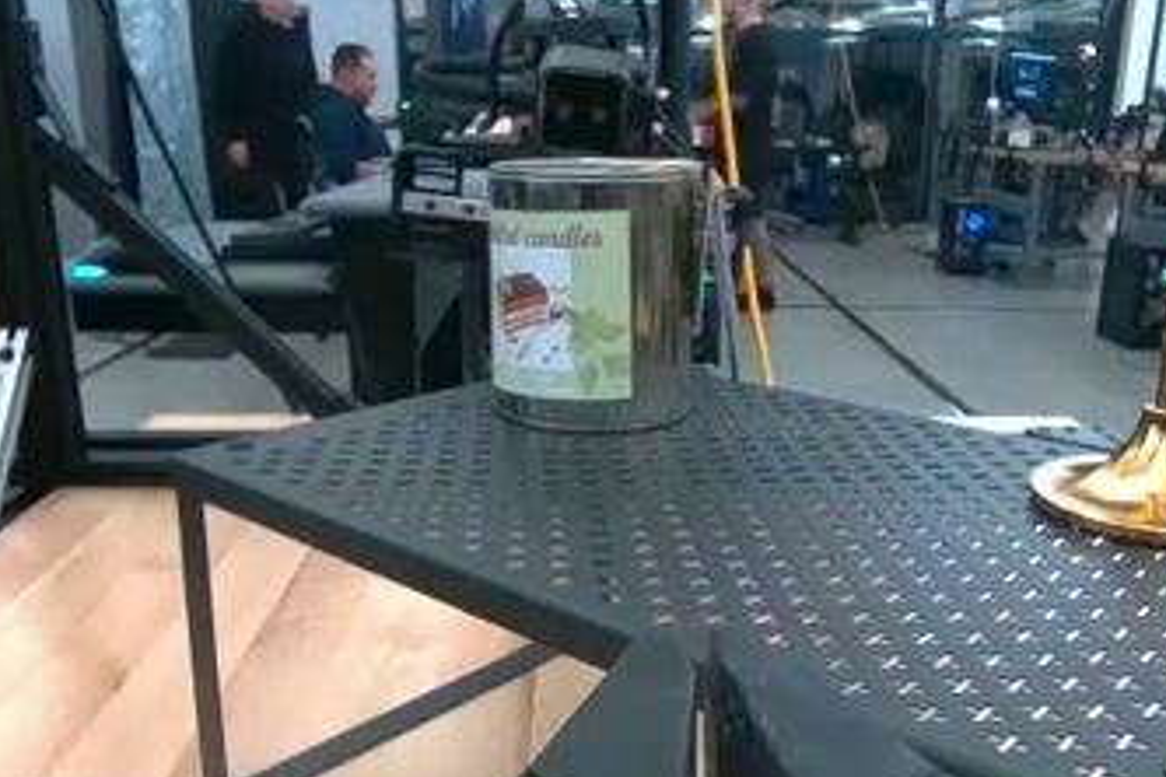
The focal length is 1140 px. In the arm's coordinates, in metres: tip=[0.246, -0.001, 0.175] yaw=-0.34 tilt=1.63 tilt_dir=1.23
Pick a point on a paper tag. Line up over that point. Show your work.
Paper tag: pixel (558, 246)
Going straight down, the gripper lands: below the picture
Offset right in the picture ≈ -0.024 m
Offset up in the picture ≈ 0.296 m
Picture right, in the arm's axes = (cos(yaw), sin(yaw)) = (cos(-0.34), sin(-0.34)) = (0.943, -0.333)
Picture up, in the arm's axes = (-sin(yaw), cos(yaw)) = (0.333, 0.943)
Move = offset right × picture right + offset up × picture up = -0.024 × (0.943, -0.333) + 0.296 × (0.333, 0.943) = (0.076, 0.287) m
New position = tip + move = (0.246, -0.001) + (0.076, 0.287) = (0.322, 0.286) m
Length of the move = √(0.076² + 0.287²) = 0.297 m
Lined up before the move (within 0.02 m)? 0.297 ≥ 0.02, so no
